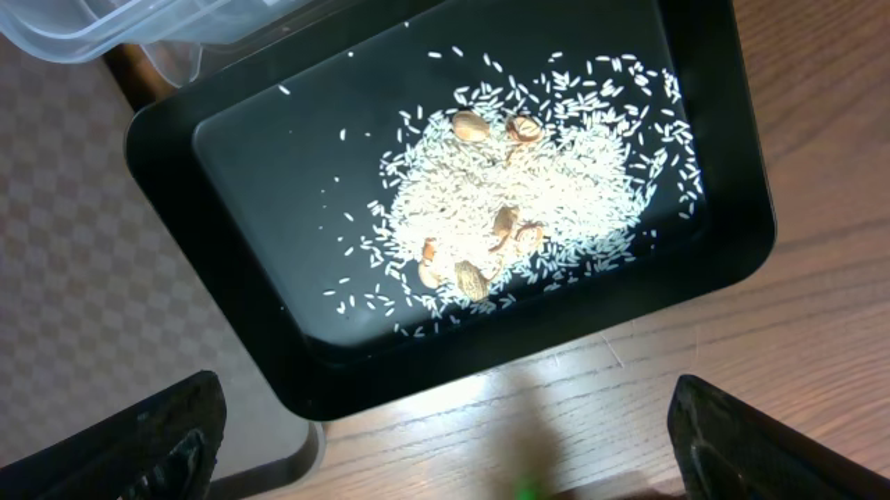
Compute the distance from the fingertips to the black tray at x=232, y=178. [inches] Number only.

8.1

